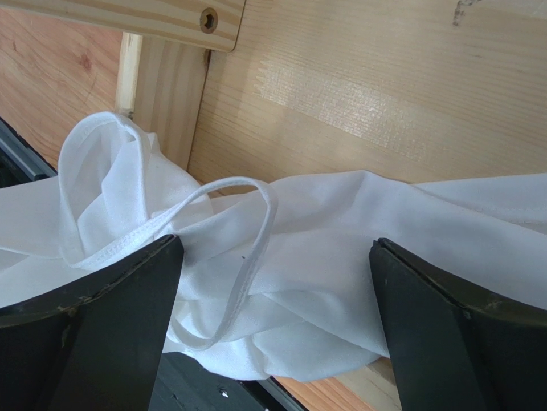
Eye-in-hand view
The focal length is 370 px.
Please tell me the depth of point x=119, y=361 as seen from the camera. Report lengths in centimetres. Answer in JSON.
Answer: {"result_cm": 9.5}
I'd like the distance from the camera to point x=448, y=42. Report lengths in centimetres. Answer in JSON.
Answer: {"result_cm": 13.8}
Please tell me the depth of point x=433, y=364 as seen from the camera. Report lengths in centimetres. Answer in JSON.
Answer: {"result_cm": 8.9}
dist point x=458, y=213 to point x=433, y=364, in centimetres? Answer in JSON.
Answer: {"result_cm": 6.9}
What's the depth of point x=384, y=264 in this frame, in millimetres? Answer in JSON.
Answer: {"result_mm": 130}
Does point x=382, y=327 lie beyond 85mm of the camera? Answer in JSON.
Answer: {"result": true}
